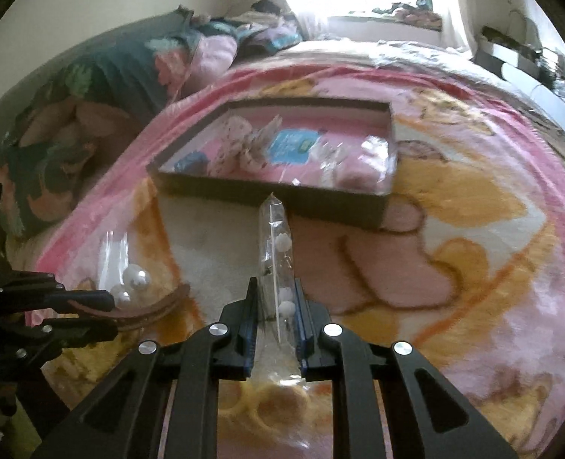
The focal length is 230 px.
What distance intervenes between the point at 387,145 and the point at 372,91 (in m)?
0.241

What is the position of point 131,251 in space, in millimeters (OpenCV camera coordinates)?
(-175, 26, 226)

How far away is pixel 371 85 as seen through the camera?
429mm

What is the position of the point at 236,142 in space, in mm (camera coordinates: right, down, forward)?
(-59, -113, 279)

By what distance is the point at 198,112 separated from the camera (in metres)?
0.484

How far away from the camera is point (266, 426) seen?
0.096 meters

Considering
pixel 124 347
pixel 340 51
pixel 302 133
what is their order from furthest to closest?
pixel 340 51 > pixel 302 133 > pixel 124 347

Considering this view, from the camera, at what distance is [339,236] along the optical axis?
197 mm

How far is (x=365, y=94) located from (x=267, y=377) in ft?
1.623

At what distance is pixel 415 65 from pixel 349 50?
1.640 feet

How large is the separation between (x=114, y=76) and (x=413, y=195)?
0.616 meters

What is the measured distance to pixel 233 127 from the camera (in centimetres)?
28.4

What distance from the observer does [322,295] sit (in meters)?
0.165

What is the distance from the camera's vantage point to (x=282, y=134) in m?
0.319

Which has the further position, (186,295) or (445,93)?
(445,93)

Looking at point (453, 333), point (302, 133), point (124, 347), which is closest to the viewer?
point (453, 333)

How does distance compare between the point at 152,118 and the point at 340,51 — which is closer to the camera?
the point at 152,118

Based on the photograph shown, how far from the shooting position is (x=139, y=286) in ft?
0.553

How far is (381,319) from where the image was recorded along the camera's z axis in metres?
0.144

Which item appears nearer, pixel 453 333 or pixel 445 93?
pixel 453 333

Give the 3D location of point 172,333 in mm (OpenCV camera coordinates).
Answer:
(-87, 84, 157)

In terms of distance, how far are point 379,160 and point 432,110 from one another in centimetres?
23.9
